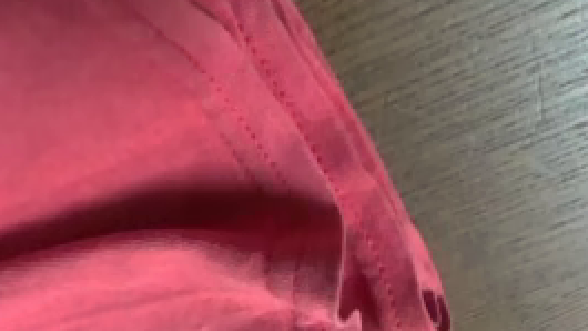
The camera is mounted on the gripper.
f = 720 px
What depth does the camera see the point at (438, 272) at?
approx. 18.9 cm

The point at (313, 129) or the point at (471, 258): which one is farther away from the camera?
the point at (471, 258)

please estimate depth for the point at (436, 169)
approx. 17.3 cm

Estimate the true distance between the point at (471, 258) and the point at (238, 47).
approx. 8.5 cm

